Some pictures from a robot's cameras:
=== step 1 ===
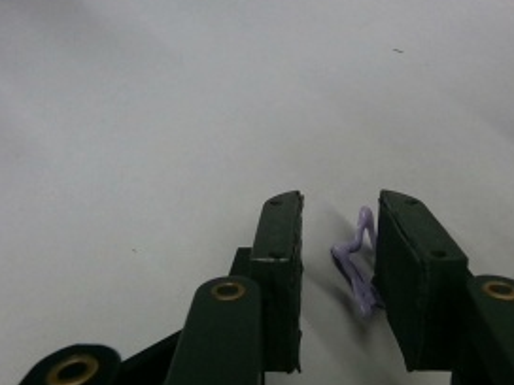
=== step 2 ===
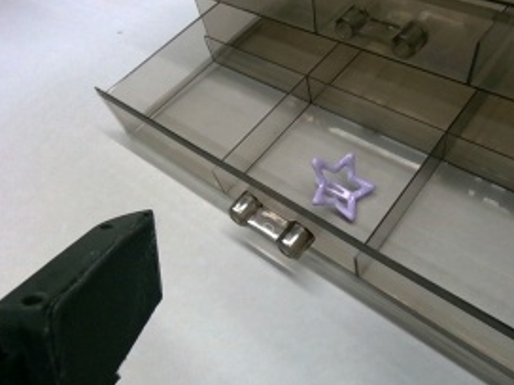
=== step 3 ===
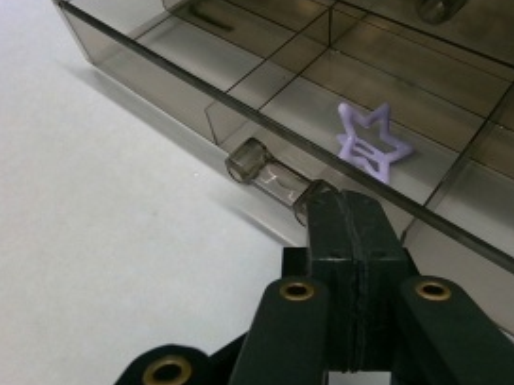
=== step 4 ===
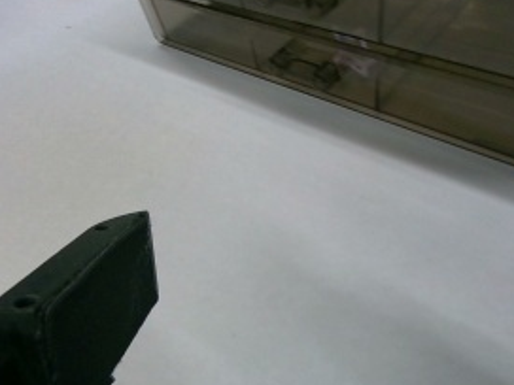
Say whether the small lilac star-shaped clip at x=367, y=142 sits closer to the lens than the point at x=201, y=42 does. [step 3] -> Yes.
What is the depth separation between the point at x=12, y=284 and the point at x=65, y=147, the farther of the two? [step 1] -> By about 2.5 cm.
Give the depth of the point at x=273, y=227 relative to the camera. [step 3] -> Looks like 12.9 cm.
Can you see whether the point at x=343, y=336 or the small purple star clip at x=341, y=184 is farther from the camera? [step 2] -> The small purple star clip at x=341, y=184.
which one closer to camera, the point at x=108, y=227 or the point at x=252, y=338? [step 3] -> Closer: the point at x=252, y=338
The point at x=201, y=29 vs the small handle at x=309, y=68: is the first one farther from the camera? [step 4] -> Yes.
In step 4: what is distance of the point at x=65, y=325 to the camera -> I'd say 6.4 cm.
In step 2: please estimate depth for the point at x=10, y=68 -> Estimated at 29.7 cm.
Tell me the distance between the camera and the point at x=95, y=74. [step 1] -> Maybe 15.9 cm.
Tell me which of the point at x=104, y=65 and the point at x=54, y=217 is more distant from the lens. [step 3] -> The farther one is the point at x=104, y=65.
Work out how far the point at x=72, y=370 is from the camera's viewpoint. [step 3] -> 11.4 cm, roughly.
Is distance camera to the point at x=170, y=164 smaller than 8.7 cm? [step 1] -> No.
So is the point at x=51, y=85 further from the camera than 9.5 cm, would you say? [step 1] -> Yes.
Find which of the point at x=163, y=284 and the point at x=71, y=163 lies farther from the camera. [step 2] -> The point at x=71, y=163 lies farther out.
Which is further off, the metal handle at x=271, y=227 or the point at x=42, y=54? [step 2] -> The farther one is the point at x=42, y=54.
